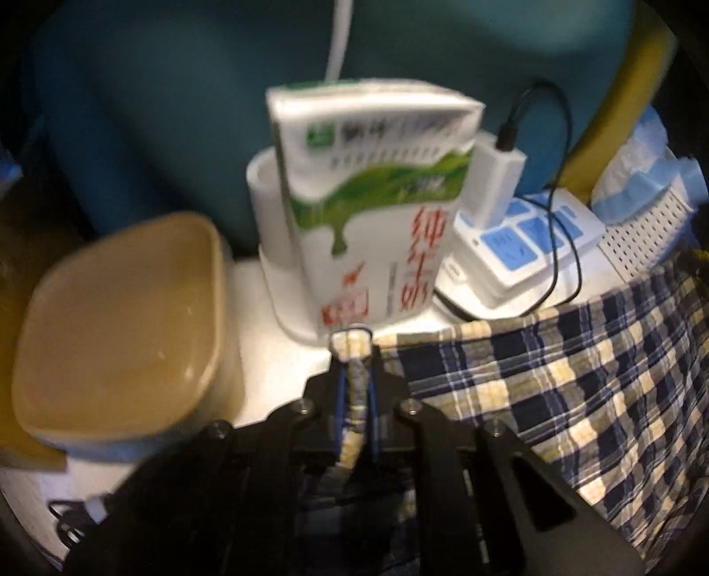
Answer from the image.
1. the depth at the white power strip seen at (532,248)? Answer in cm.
around 15.4 centimeters
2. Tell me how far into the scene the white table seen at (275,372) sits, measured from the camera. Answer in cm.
around 13.5 centimeters
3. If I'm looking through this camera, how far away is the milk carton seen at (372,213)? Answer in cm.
around 8.8 centimeters
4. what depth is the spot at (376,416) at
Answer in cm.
around 7.7 centimeters
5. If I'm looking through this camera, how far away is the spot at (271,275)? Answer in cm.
around 15.8 centimeters
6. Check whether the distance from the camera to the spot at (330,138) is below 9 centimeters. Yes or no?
yes
